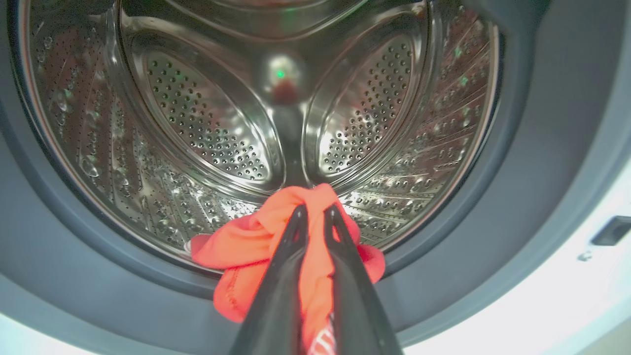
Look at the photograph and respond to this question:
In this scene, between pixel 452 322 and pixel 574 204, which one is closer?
pixel 574 204

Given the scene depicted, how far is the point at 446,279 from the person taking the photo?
150 millimetres

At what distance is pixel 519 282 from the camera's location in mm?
141

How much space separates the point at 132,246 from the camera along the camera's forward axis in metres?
0.210

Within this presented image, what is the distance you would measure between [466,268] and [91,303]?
0.247 meters

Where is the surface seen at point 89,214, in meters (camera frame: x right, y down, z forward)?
(-0.184, 0.035, 0.188)

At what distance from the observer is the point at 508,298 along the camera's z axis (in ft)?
0.489

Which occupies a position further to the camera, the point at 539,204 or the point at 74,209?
the point at 74,209

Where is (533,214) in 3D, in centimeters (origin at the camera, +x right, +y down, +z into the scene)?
(10.5, 2.1, 11.2)

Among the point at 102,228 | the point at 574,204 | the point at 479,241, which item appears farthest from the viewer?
the point at 102,228

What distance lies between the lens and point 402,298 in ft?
0.569

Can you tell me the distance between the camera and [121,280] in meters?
0.183

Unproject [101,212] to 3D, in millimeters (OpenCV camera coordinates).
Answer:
(-185, 36, 200)

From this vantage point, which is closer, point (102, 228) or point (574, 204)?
point (574, 204)

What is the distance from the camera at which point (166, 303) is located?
0.636ft

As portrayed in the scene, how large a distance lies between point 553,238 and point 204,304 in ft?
0.826

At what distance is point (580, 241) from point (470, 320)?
86 millimetres

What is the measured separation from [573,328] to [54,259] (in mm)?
358

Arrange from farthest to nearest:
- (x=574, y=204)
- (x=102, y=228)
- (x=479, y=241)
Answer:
(x=102, y=228)
(x=479, y=241)
(x=574, y=204)

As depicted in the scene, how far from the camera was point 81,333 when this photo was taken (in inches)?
5.68

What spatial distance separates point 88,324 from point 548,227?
0.275m

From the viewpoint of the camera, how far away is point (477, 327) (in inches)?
6.62
